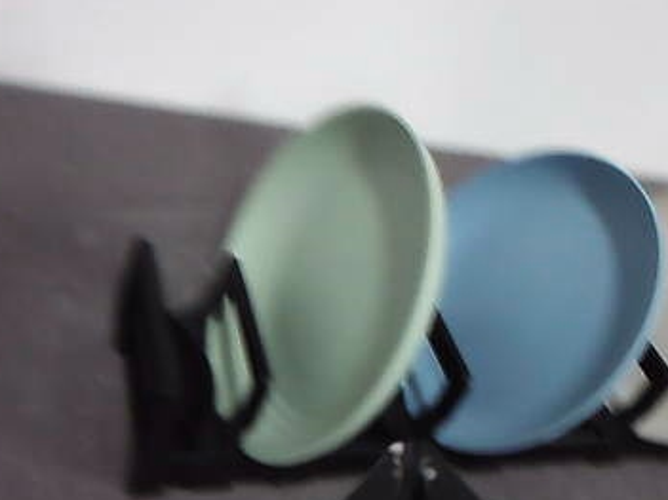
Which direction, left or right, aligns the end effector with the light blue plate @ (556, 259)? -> Right.
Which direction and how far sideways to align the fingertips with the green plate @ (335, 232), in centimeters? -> Left by 4.4 centimeters.
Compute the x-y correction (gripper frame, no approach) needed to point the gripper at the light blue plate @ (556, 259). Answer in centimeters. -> Right by 9.1 centimeters, down by 9.5 centimeters.
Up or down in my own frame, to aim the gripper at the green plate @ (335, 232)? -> Down.
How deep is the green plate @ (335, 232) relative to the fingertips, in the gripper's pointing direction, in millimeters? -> 365 millimeters.
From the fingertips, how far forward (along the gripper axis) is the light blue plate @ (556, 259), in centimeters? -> 40.5 centimeters.
